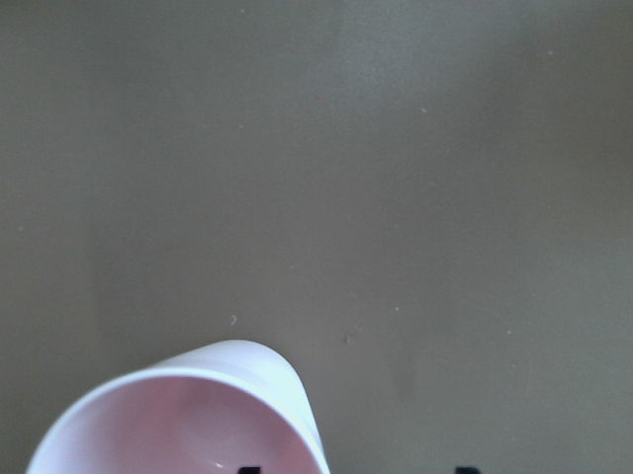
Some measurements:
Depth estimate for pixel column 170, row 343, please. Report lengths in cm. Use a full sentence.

Relative to the camera, pixel column 170, row 343 sits at a depth of 19.3 centimeters.

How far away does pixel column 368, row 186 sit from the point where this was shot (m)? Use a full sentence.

Pixel column 368, row 186 is at a depth of 0.194 meters.

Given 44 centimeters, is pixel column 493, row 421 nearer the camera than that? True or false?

True.

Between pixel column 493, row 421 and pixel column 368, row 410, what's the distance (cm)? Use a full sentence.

The distance of pixel column 493, row 421 from pixel column 368, row 410 is about 5.2 centimeters.

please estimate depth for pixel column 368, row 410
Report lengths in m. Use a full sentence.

In this image, the depth of pixel column 368, row 410 is roughly 0.192 meters.

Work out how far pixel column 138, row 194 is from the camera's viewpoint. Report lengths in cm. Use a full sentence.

From the viewpoint of this photo, pixel column 138, row 194 is 19.5 centimeters away.

